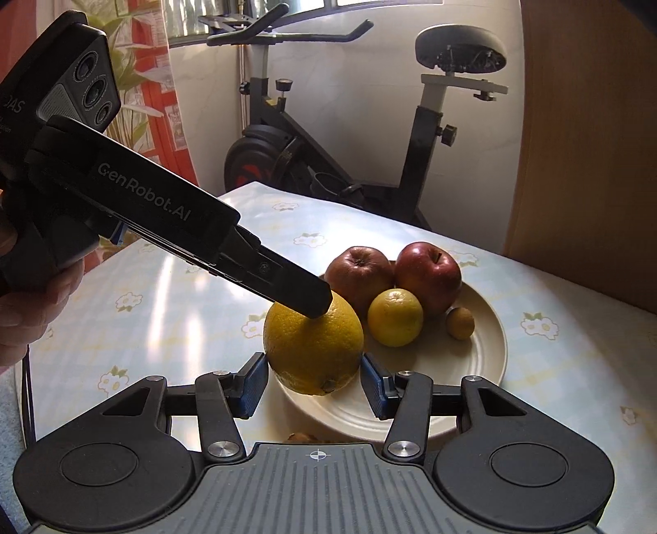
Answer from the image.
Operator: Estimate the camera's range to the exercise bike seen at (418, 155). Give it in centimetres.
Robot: roughly 68.4 centimetres
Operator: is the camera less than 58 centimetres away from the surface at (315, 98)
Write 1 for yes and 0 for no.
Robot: 0
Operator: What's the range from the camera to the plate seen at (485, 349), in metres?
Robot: roughly 0.226 metres
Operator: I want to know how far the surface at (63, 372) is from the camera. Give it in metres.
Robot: roughly 0.266 metres
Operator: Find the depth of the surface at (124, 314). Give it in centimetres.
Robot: roughly 33.8 centimetres
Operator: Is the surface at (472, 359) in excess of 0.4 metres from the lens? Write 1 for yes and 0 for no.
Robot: 0
